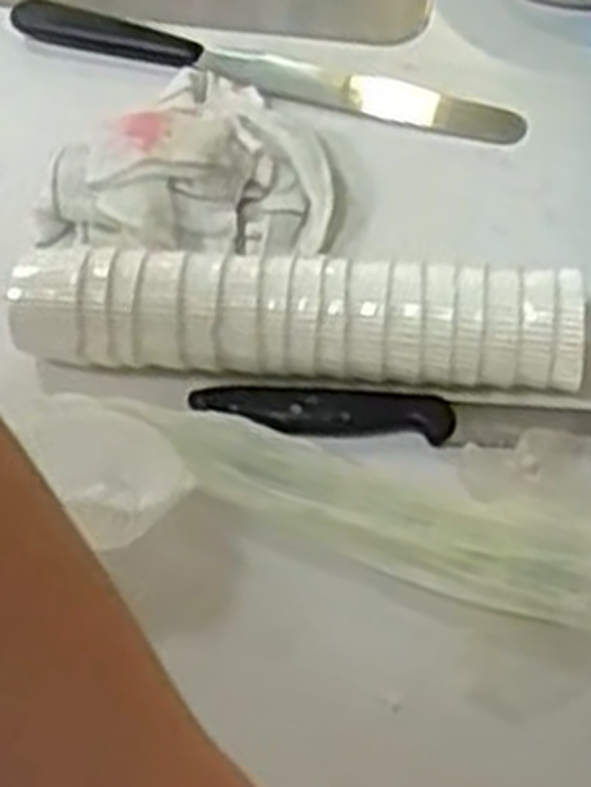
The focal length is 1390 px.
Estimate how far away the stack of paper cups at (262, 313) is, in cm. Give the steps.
Endpoints: (6, 306), (587, 335)
Actual size ~ 28.9 cm
Size in the image = sqrt((587 - 6)**2 + (335 - 306)**2) = 582 px
Distance from the camera = focal length * actual size / size in the image = 1390 * 28.9 / 582 = 69.0 cm
